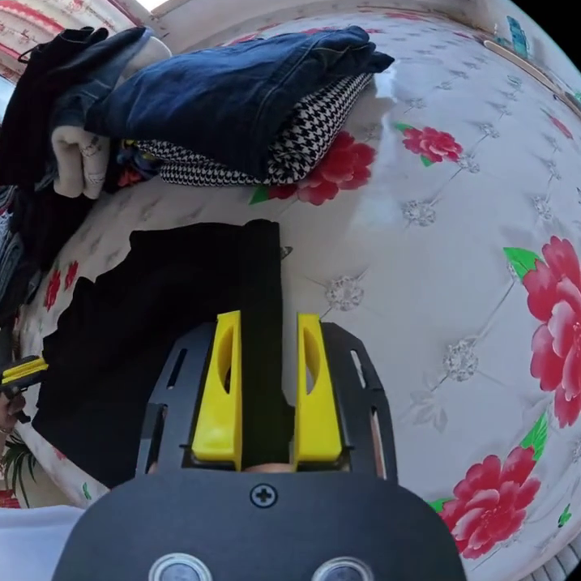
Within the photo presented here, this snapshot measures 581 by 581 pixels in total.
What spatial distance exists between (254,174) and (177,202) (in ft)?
0.69

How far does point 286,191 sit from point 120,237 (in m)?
0.34

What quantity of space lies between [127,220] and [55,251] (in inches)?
18.47

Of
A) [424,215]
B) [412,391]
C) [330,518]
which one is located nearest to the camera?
[330,518]

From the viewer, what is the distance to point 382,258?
21.4cm

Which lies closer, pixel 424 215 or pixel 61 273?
pixel 424 215

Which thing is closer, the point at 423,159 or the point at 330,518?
the point at 330,518

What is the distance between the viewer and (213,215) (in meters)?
0.30

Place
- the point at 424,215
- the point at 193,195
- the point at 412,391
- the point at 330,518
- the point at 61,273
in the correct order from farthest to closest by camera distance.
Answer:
1. the point at 61,273
2. the point at 193,195
3. the point at 424,215
4. the point at 412,391
5. the point at 330,518

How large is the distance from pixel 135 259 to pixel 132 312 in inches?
3.61

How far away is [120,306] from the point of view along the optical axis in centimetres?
28.2

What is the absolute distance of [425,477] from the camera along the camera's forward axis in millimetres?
138

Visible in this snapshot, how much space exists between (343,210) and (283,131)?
0.10m

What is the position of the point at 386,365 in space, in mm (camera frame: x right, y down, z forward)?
(84, 61, 183)

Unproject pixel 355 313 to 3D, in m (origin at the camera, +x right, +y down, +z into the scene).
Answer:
(0.059, 0.020, 0.205)

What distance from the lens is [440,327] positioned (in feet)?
0.59

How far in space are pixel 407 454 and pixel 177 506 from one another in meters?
0.20

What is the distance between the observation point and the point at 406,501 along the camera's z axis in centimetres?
3.9

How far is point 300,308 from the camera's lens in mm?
221

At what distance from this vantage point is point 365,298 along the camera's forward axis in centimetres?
20.6

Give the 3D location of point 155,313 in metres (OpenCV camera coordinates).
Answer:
(-0.172, 0.027, 0.255)

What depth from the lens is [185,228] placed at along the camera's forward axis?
0.935 ft

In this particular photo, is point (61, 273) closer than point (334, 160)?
No
